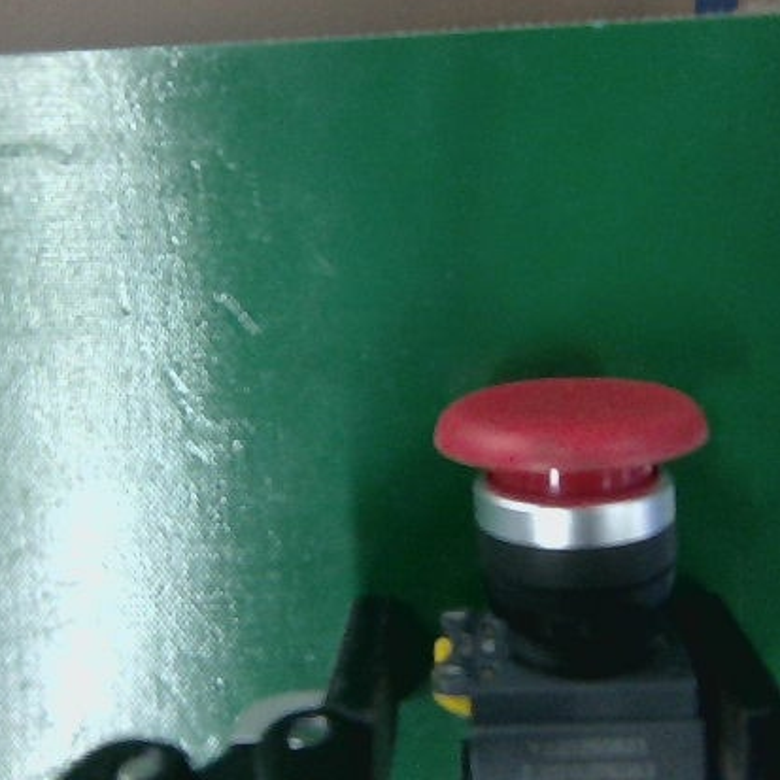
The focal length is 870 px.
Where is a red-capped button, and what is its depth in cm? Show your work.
Position in the image: (567, 440)
Edge pixels: (435, 440), (705, 440)
Size in the image = 705 - 435 = 270 px
Physical size ≈ 4.2 cm
Depth = focal length * physical size / size in the image = 870 * 4.2 / 270 = 13.5 cm
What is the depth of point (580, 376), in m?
0.150
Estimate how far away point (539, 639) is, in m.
0.133
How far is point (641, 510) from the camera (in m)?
0.132
